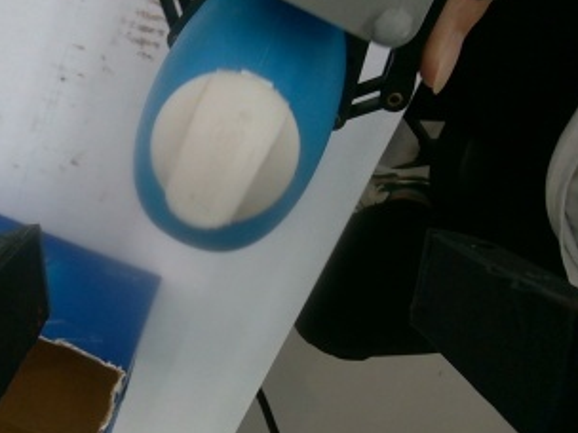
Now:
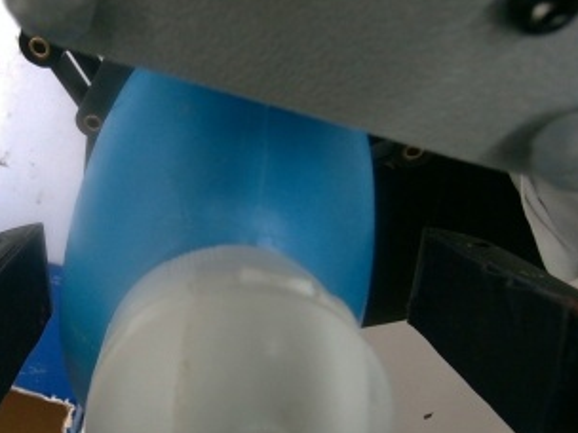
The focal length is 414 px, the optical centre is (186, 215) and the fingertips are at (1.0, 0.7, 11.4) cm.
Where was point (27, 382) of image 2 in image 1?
[88, 347]
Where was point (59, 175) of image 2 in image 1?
[122, 177]
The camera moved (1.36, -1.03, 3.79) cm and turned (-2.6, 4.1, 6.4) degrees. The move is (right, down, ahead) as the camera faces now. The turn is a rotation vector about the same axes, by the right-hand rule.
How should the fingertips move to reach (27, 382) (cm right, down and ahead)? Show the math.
In image 1: (88, 347)
Lens distortion: small
With the camera's turn undone = (88, 347) rotated by (2.6, -4.1, -6.4) degrees = (72, 341)
Disparity in x = 72 − 27 = 45 px
Pixels from centre = 72 − 186 = -114 px
Depth = (focal length × move right − pixels from centre × move ahead) ÷ disparity = (414 × 1.36 − (-114) × 3.79) ÷ 45 = (563.04 − (-432.06)) ÷ 45 = 995.1 ÷ 45 = 22.1 cm
Right of the camera = (x − centre x) × depth ÷ focal length = (27 − 186) × 22.1 ÷ 414 = -8.5 cm
Down from the camera = (y − centre y) × depth ÷ focal length = (382 − 215) × 22.1 ÷ 414 = 8.9 cm
Offset = (right, down, depth) − fingertips = (-8.5, 8.9, 22.1) − (1.0, 0.7, 11.4) = (-9.5, 8.2, 10.7) cm
If I closed now, would that point be between the fingertips? no
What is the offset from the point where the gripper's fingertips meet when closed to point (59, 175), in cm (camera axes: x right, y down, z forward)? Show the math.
In image 1: (122, 177)
Lens distortion: small
With the camera's turn undone = (122, 177) rotated by (2.6, -4.1, -6.4) degrees = (86, 167)
Disparity in x = 86 − 59 = 27 px
Pixels from centre = 86 − 186 = -100 px
Depth = (focal length × move right − pixels from centre × move ahead) ÷ disparity = (414 × 1.36 − (-100) × 3.79) ÷ 27 = (563.04 − (-379)) ÷ 27 = 942.04 ÷ 27 = 34.9 cm
Right of the camera = (x − centre x) × depth ÷ focal length = (59 − 186) × 34.9 ÷ 414 = -10.7 cm
Down from the camera = (y − centre y) × depth ÷ focal length = (175 − 215) × 34.9 ÷ 414 = -3.4 cm
Offset = (right, down, depth) − fingertips = (-10.7, -3.4, 34.9) − (1.0, 0.7, 11.4) = (-11.7, -4.1, 23.5) cm
If I closed now, would that point be between the fingertips? no
